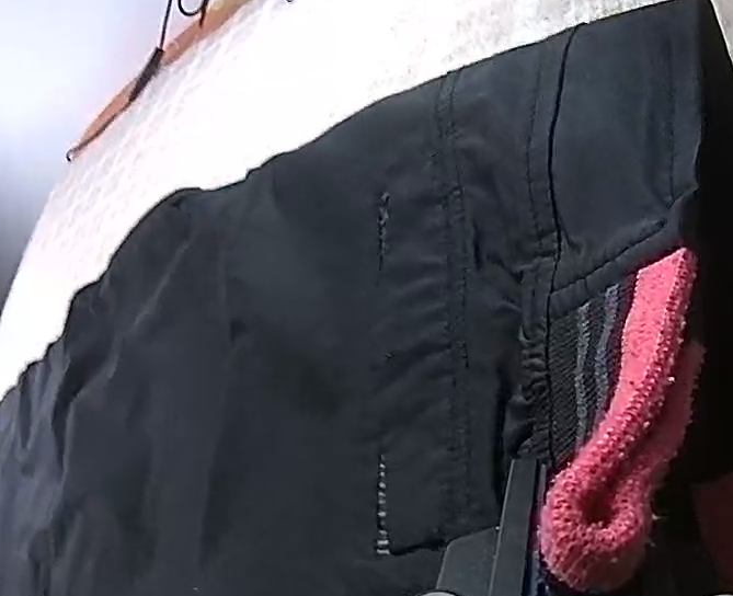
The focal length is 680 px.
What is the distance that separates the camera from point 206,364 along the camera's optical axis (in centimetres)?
28.1

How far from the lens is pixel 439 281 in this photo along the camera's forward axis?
0.645 ft

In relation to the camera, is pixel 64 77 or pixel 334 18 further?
pixel 64 77

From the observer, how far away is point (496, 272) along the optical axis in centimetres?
18.2

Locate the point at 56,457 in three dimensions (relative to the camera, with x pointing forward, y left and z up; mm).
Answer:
(368, 190, -90)

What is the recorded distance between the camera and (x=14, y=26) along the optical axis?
684 mm

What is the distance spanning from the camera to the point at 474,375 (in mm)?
176

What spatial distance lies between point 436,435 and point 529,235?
59 millimetres

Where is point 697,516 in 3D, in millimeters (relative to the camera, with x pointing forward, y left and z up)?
(119, -64, -44)

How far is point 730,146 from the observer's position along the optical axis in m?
0.148

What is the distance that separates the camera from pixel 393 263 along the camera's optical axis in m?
0.214

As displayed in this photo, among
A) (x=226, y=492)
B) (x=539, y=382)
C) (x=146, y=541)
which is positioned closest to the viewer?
(x=539, y=382)

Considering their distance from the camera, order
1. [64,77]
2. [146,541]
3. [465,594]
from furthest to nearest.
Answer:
[64,77]
[146,541]
[465,594]

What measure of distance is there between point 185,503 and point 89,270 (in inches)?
11.82

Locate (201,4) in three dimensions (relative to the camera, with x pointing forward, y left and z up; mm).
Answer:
(566, 164, 257)

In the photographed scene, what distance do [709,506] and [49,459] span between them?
374 millimetres

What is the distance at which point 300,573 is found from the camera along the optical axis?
19.8 cm

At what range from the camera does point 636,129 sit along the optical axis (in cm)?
16.7

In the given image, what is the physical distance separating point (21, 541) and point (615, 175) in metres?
0.403

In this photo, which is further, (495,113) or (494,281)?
(495,113)

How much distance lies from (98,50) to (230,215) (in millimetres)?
550

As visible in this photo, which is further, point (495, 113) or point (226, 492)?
point (226, 492)
